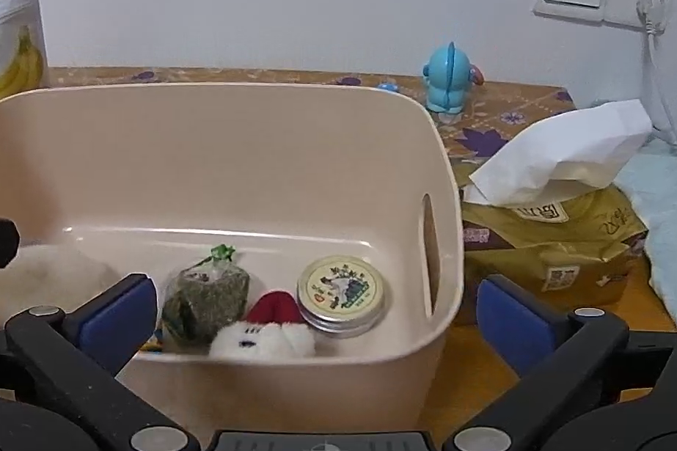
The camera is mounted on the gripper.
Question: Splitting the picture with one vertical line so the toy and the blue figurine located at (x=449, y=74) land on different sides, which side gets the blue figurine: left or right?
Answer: right

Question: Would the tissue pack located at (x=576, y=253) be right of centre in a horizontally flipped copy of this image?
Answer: no

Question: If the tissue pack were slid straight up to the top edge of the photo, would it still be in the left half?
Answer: no

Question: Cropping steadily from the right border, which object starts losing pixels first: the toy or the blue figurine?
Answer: the blue figurine

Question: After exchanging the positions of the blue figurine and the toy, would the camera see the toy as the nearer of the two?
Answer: no

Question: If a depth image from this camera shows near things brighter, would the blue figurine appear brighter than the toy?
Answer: no

